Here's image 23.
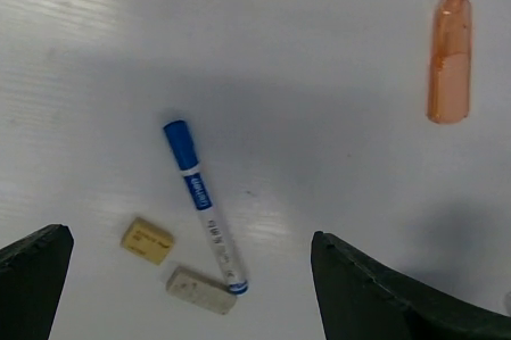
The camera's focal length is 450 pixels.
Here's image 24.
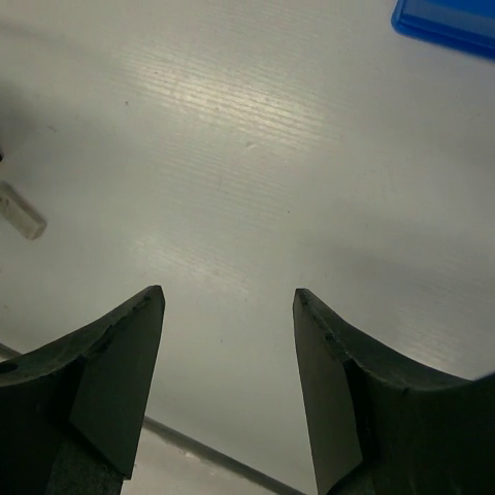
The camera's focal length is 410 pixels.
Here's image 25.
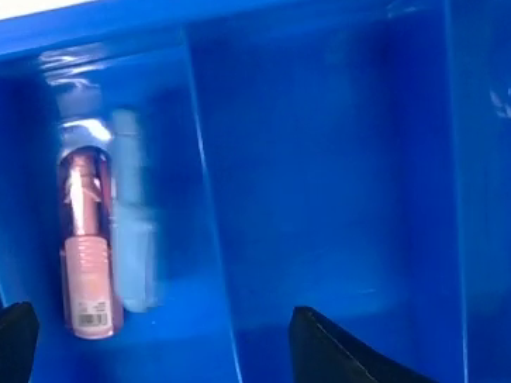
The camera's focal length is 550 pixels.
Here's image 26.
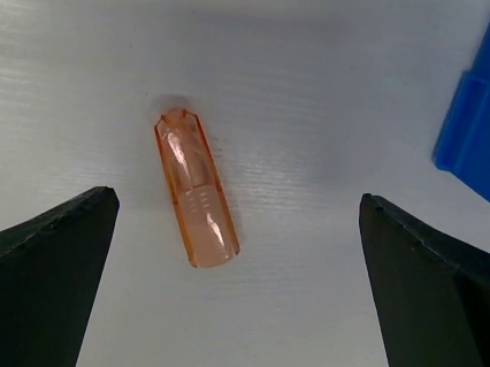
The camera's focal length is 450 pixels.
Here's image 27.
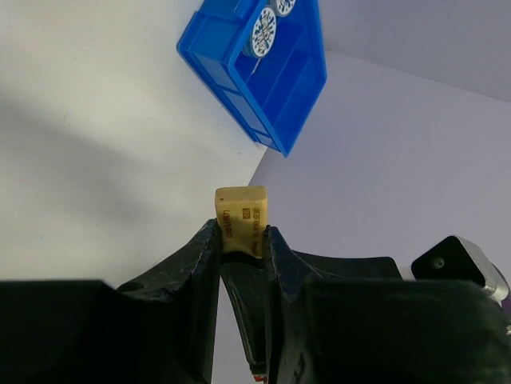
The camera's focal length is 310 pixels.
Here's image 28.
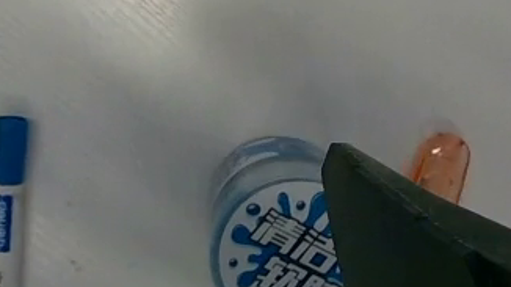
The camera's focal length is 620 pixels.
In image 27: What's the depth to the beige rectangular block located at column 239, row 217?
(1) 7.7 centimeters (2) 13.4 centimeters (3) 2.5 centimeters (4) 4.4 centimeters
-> (2)
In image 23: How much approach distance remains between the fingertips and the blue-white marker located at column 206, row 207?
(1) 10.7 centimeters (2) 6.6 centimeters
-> (1)
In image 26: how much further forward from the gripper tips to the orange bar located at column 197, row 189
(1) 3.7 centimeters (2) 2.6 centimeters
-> (1)
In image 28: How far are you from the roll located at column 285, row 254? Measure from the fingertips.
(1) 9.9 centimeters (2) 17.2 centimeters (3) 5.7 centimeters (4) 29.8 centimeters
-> (1)
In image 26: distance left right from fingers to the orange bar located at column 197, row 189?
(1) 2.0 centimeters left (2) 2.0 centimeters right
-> (1)
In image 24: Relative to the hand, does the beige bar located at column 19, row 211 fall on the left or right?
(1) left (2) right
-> (1)
